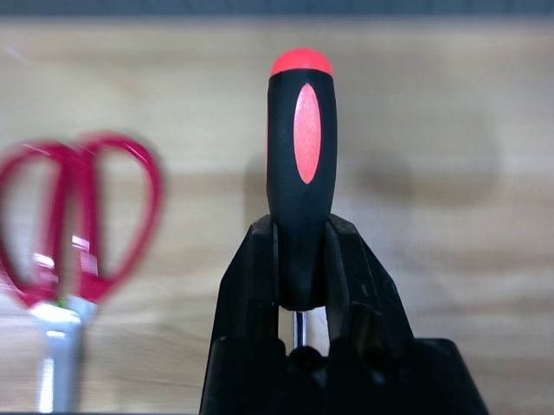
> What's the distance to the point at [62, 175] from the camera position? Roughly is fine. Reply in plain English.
171 mm.
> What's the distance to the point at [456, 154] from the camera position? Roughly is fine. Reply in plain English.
177 mm.
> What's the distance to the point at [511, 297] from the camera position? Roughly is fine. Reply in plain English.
156 mm.
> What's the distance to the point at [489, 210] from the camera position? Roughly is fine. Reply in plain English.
168 mm.
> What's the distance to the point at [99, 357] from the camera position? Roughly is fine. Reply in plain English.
149 mm.
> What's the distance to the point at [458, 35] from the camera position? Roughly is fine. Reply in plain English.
199 mm.
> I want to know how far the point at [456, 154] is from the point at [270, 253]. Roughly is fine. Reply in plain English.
About 131 mm.
